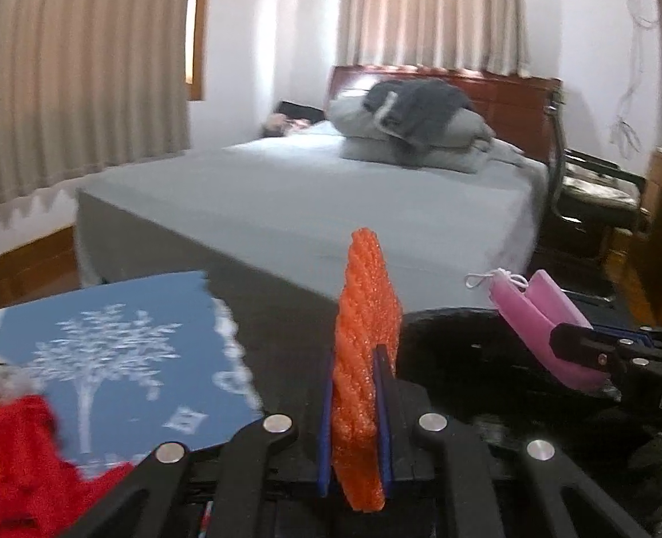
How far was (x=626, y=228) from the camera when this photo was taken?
1.090 meters

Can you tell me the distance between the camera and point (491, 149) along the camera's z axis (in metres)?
1.695

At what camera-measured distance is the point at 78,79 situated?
138.2 centimetres

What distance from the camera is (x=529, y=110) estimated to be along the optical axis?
1.798 metres

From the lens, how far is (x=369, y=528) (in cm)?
28.1

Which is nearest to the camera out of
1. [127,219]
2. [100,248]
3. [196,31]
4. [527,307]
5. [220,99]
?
[527,307]

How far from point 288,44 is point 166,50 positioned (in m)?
1.303

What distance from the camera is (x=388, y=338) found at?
0.143 meters

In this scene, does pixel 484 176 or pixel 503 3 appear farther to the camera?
pixel 503 3

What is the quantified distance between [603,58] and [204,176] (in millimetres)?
2421

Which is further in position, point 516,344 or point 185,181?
point 185,181

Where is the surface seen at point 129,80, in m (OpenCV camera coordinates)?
(-1.249, -1.132, 1.651)

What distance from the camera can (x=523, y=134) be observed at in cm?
186.9

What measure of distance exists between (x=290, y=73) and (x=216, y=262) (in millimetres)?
2762

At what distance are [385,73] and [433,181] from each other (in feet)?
5.304

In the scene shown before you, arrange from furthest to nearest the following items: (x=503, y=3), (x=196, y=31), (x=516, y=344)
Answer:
(x=196, y=31) > (x=503, y=3) > (x=516, y=344)

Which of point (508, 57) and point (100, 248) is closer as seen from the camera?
point (100, 248)

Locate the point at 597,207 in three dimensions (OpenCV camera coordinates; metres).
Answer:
(1.109, -0.259, 1.144)

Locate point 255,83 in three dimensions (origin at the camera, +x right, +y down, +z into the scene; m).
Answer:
(-0.648, -1.541, 2.596)

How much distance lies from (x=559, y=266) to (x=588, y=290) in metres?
0.258

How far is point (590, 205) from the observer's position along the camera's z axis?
1162 mm

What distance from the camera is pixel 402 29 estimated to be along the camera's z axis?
2070 millimetres
